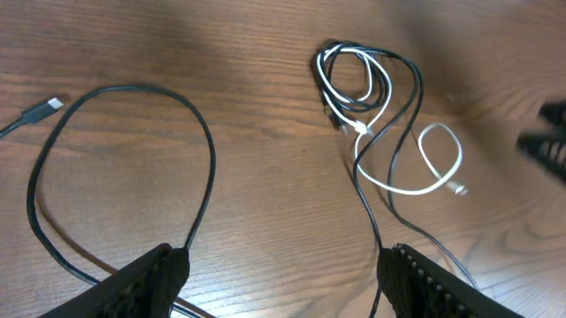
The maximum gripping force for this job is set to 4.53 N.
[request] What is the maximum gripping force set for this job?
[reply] The maximum gripping force is set to 4.53 N.
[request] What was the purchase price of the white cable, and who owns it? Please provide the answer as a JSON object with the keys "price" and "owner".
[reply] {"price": "cannot be determined from the photo", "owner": "cannot be determined from the photo"}
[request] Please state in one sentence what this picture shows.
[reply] The picture shows black and white cables lying on a wooden surface, with dark gripper fingers visible at the bottom edge.
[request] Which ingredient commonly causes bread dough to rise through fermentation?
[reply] Yeast.
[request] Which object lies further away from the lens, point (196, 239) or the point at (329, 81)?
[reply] the point at (329, 81)
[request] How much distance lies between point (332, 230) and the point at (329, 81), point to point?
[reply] approx. 17.8 cm
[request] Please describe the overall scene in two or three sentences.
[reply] Several cables, mostly black with some white, are spread across a brown wooden surface, and some of them are looped together in the upper part of the view. Two dark gripper fingers extend into the view from the bottom edge. A blurred dark object is partly visible at the right edge.
